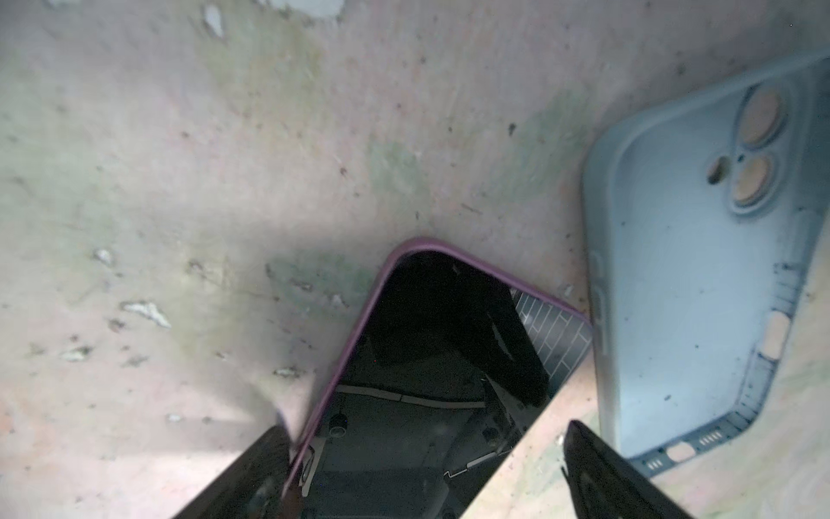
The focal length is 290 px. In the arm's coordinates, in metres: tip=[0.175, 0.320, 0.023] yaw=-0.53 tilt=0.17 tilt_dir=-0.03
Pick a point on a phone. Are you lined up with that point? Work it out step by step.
Phone: at (465, 347)
Where the gripper would land: (414, 413)
Error right in the image: about 0.017 m
Error up in the image: about 0.024 m
Image right, in the arm's axes = (cos(yaw), sin(yaw)) = (cos(-0.53), sin(-0.53)) = (0.863, -0.506)
Image up, in the arm's axes = (-sin(yaw), cos(yaw)) = (0.506, 0.863)
Move = error right * image right + error up * image up = 0.017 * (0.863, -0.506) + 0.024 * (0.506, 0.863) = (0.027, 0.012) m
Target = tip + move = (0.175, 0.320) + (0.027, 0.012) = (0.202, 0.332) m
Distance to move = sqrt(0.027^2 + 0.012^2) = 0.030 m
Lined up (within 0.02 m)? 0.030 >= 0.02, so no
